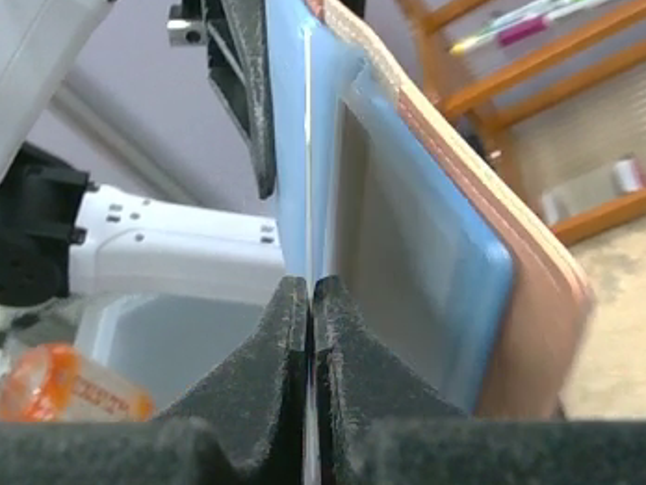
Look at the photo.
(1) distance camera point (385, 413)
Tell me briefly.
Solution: The camera is separated from point (385, 413) by 8.0 centimetres.
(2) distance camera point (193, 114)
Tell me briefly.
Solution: The camera is separated from point (193, 114) by 78.6 centimetres.
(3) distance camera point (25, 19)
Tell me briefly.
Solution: The camera is separated from point (25, 19) by 36.1 centimetres.
